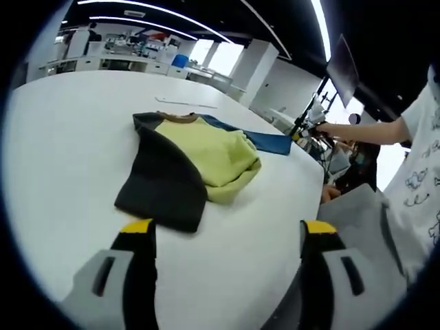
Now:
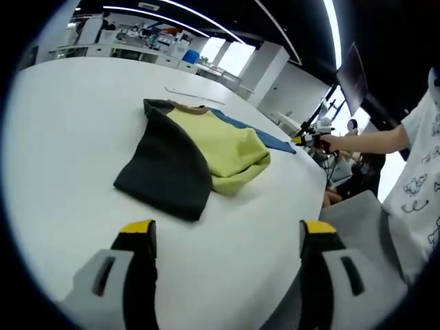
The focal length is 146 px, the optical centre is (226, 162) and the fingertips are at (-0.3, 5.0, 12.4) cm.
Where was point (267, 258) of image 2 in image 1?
[266, 262]
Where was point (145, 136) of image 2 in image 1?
[139, 153]
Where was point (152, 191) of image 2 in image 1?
[151, 208]
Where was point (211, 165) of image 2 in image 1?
[204, 175]
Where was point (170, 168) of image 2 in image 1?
[165, 183]
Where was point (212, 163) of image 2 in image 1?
[205, 174]
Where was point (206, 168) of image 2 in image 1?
[199, 179]
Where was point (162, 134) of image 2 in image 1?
[153, 150]
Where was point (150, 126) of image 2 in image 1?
[142, 142]
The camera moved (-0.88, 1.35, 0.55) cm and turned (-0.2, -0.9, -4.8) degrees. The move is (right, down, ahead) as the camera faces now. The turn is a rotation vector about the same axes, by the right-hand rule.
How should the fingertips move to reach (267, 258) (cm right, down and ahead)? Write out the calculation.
Same point in image 1: (266, 262)
Lens distortion: too large to triangulate
Depth ≈ 15.4 cm
Right of the camera ≈ 5.3 cm
Down from the camera ≈ 12.6 cm
Offset = (right, down, depth) - fingertips = (5.3, 12.6, 15.4) - (-0.3, 5.0, 12.4) = (5.6, 7.6, 3.0) cm
If I closed now, would that point be between the fingertips? no
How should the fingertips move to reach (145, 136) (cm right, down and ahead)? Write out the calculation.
Same point in image 1: (139, 153)
Lens distortion: too large to triangulate
Depth ≈ 19.1 cm
Right of the camera ≈ -12.1 cm
Down from the camera ≈ -3.9 cm
Offset = (right, down, depth) - fingertips = (-12.1, -3.9, 19.1) - (-0.3, 5.0, 12.4) = (-11.8, -8.9, 6.7) cm
If I closed now, would that point be between the fingertips? no
